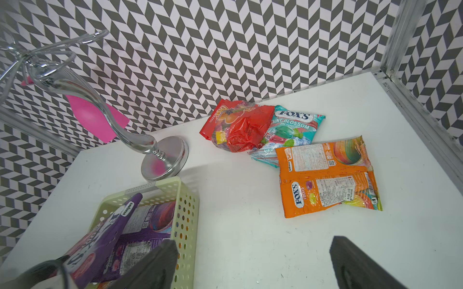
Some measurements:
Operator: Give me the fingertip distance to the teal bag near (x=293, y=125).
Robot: 33.2 centimetres
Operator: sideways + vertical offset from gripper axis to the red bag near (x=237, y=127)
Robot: left: 1.2 centimetres; down: 3.9 centimetres
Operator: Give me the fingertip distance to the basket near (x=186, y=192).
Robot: 26.9 centimetres
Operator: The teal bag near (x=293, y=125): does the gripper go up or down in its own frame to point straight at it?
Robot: down
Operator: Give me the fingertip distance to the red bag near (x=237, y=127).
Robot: 31.0 centimetres
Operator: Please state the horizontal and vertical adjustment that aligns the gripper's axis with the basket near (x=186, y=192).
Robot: left: 11.7 centimetres; down: 13.6 centimetres
